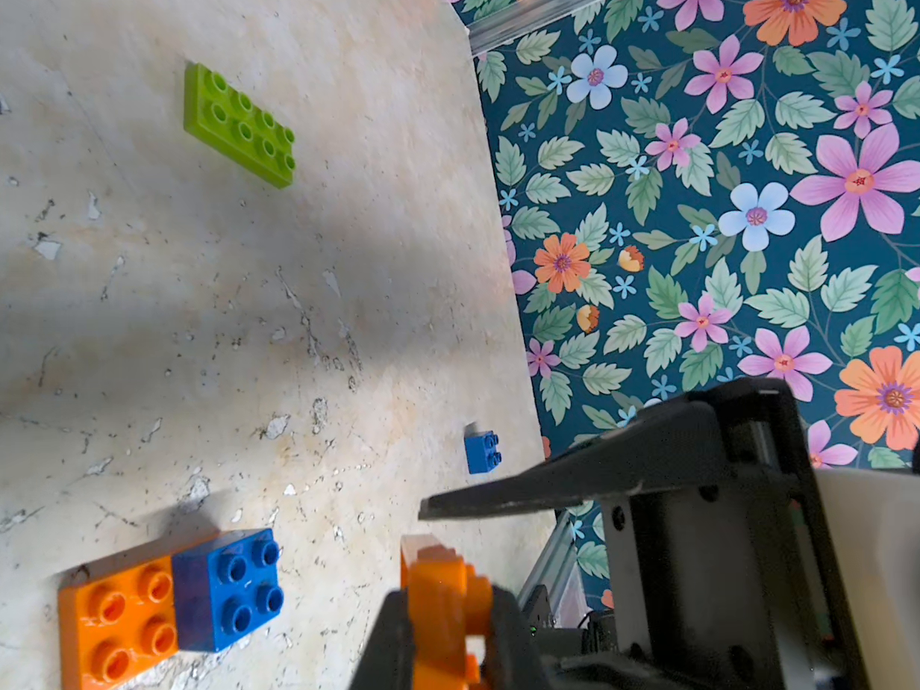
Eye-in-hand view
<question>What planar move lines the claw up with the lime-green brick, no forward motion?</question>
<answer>Left 10.8 centimetres and up 6.1 centimetres</answer>
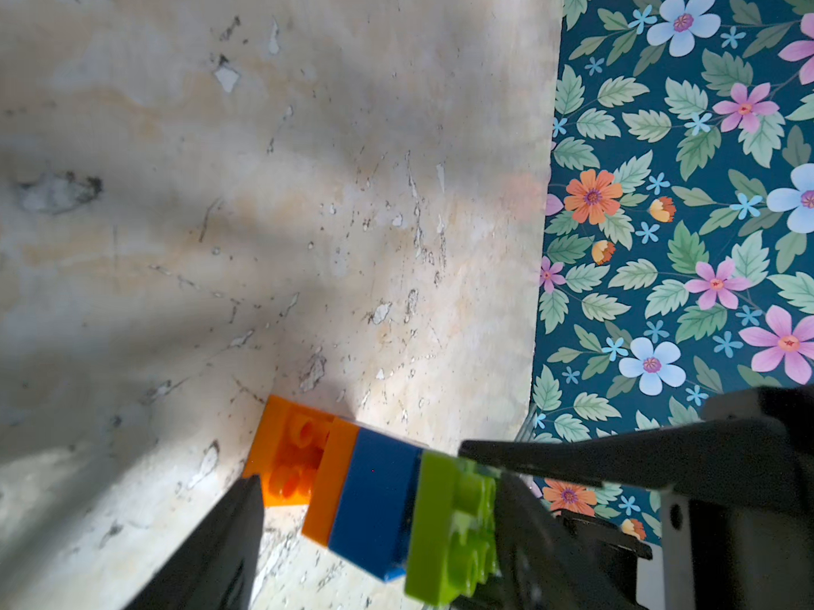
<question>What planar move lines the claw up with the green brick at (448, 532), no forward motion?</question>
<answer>Right 1.6 centimetres and down 0.6 centimetres</answer>
